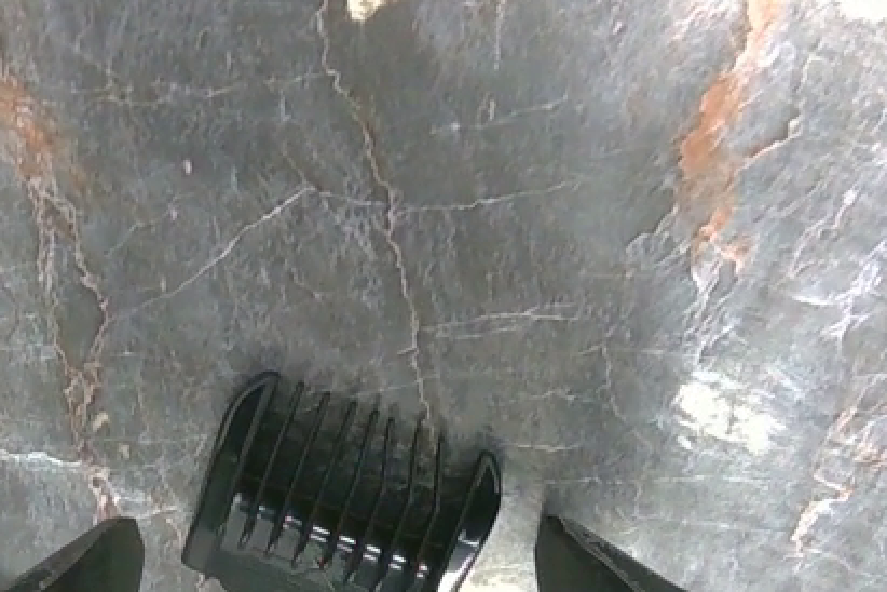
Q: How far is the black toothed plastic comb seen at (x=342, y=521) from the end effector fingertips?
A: roughly 3 mm
